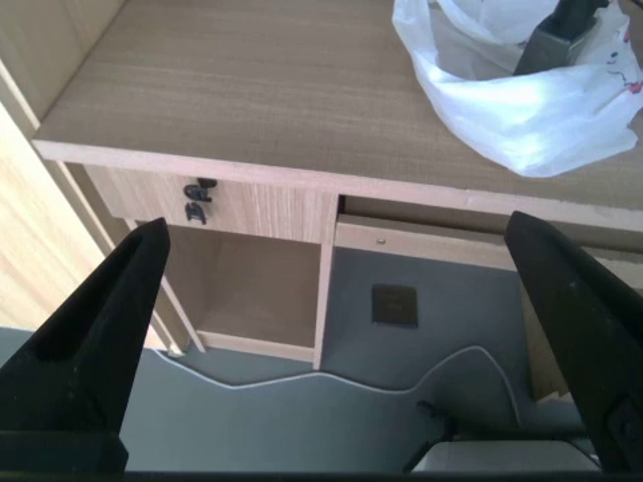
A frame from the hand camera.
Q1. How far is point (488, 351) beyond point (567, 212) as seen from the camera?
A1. 0.630 metres

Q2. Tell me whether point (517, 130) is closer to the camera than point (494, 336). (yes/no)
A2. yes

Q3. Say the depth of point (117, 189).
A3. 0.503 metres

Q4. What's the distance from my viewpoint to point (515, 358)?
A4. 1.052 metres

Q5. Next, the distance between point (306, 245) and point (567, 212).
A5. 0.679 metres

